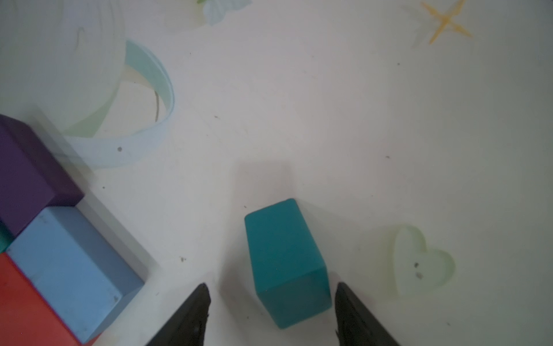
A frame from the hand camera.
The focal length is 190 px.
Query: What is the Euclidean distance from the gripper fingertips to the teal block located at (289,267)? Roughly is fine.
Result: 23 millimetres.
